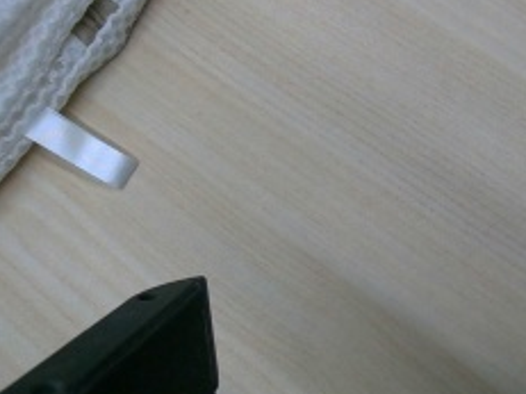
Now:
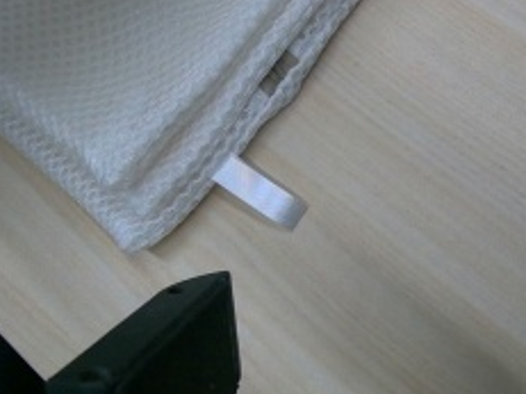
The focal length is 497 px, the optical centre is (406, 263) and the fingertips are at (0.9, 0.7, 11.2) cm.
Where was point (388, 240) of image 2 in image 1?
[223, 193]
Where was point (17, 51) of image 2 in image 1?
out of view
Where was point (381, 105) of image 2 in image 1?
[213, 54]
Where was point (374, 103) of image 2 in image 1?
[207, 51]
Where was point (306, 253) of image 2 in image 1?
[137, 212]
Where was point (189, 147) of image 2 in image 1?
out of view
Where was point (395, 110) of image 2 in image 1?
[228, 58]
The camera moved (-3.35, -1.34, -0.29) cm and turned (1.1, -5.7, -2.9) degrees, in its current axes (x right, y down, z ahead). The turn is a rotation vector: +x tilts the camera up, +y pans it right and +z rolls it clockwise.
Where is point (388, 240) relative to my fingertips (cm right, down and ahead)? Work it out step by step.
In image 1: (223, 193)
Lens distortion: small
Corrected for the turn = (223, 193) rotated by (-1.1, 5.7, 2.9) degrees = (281, 197)
Disparity in x = 281 − 388 = -107 px
Pixels from centre = 281 − 406 = -125 px
Depth = (focal length × move right − pixels from centre × move ahead) / disparity = (497 × (-3.35) − (-125) × (-0.29)) / (-107) = (-1664.95 − 36.25) / (-107) = -1701.2 / (-107) = 15.9 cm
Right of the camera = (x − centre x) × depth / focal length = (388 − 406) × 15.9 / 497 = -0.6 cm
Down from the camera = (y − centre y) × depth / focal length = (240 − 263) × 15.9 / 497 = -0.7 cm
Offset = (right, down, depth) − fingertips = (-0.6, -0.7, 15.9) − (0.9, 0.7, 11.2) = (-1.5, -1.4, 4.7) cm
Is that point where the fingertips would close? no
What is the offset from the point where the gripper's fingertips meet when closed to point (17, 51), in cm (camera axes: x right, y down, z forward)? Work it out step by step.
In image 1: out of view, so can't triangulate
Estimated depth ≈ 18.4 cm
Right of the camera ≈ -14.6 cm
Down from the camera ≈ -8.0 cm
Offset = (right, down, depth) − fingertips = (-14.6, -8.0, 18.4) − (0.9, 0.7, 11.2) = (-15.5, -8.7, 7.2) cm
Is that point where the fingertips would close? no
